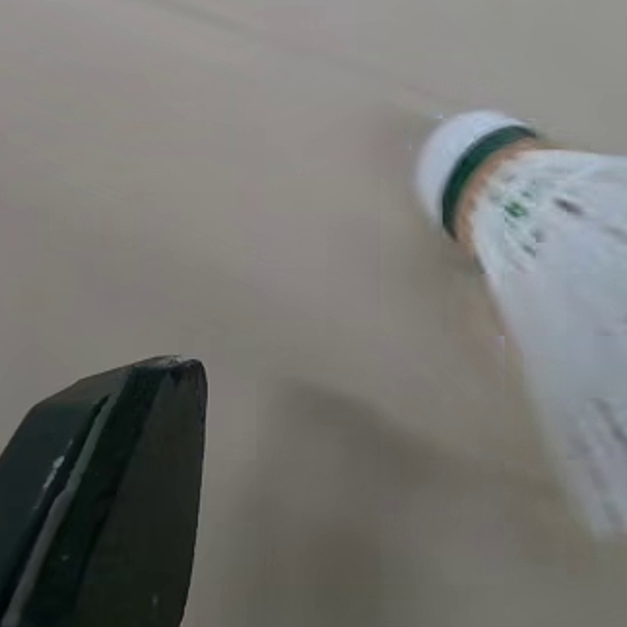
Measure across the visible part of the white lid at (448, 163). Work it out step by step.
Actual size ≈ 2.4 cm
Edge pixels: (420, 197), (494, 110)
Size in pixels = √((494 - 420)² + (197 - 110)²) = 114 px
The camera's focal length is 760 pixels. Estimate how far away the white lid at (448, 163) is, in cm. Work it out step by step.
Distance = focal length · actual size / size in pixels = 760 · 2.4 / 114 = 16.0 cm
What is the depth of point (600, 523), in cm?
11.7
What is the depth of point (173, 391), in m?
0.09
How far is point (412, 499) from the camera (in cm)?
11.7
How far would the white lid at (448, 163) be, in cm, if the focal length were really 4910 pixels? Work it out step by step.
Distance = focal length · actual size / size in pixels = 4910 · 2.4 / 114 = 103.4 cm
